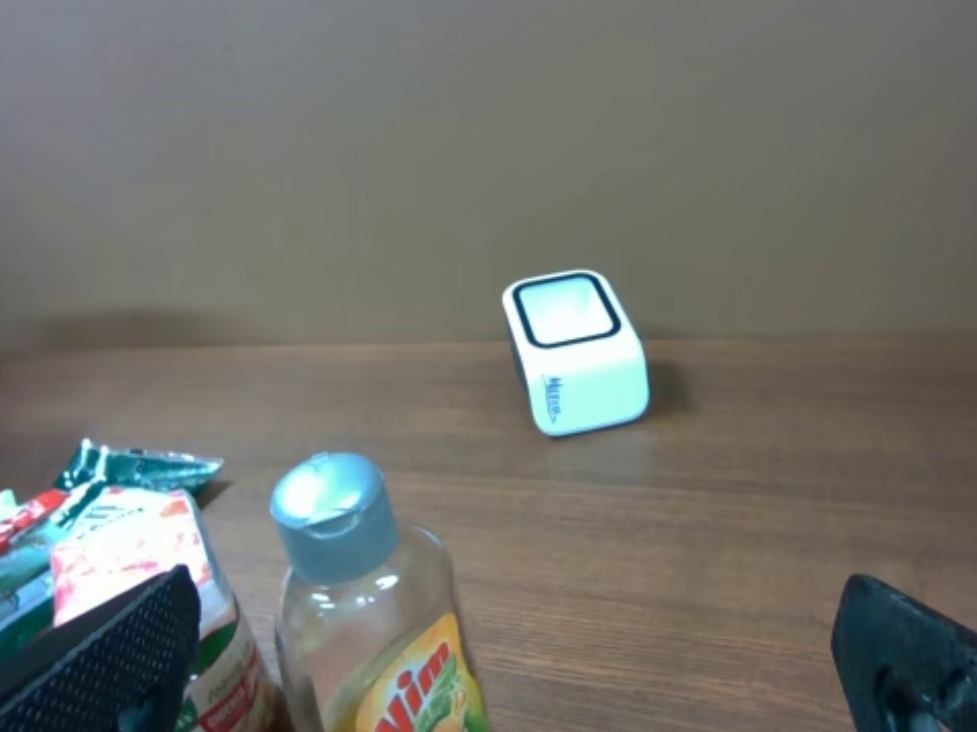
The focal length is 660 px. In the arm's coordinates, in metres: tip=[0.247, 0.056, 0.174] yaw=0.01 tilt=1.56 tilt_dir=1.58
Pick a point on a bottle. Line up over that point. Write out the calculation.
Bottle: at (375, 661)
Where the gripper would land: below the image
Error right in the image ≈ -0.050 m
Error up in the image ≈ 0.061 m
Image right, in the arm's axes = (cos(yaw), sin(yaw)) = (cos(0.01), sin(0.01)) = (1.000, 0.010)
Image up, in the arm's axes = (-sin(yaw), cos(yaw)) = (-0.010, 1.000)
Move = error right · image right + error up · image up = -0.050 · (1.000, 0.010) + 0.061 · (-0.010, 1.000) = (-0.051, 0.060) m
New position = tip + move = (0.247, 0.056) + (-0.051, 0.060) = (0.196, 0.116) m
Distance to move = √((-0.051)² + 0.060²) = 0.079 m
Already lined up (within 0.02 m)? 0.079 ≥ 0.02, so no
